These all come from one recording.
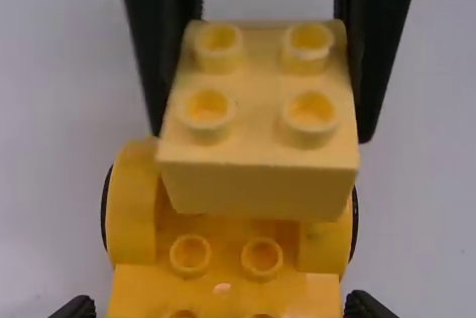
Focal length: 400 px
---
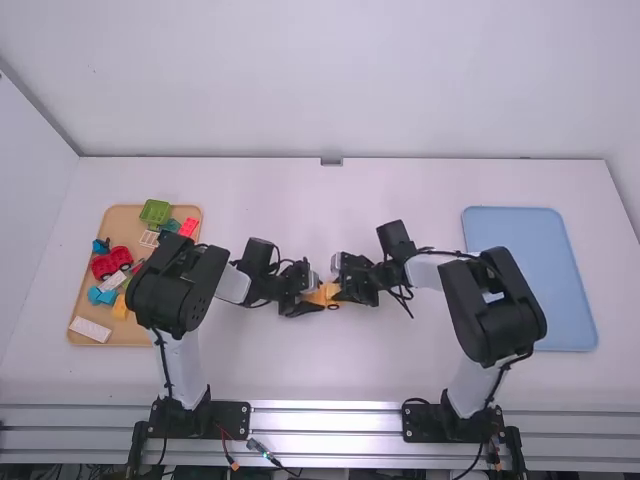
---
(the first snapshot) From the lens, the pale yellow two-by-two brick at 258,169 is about 2.4 in away.
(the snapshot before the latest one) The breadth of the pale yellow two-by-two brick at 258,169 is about 1.2 in.
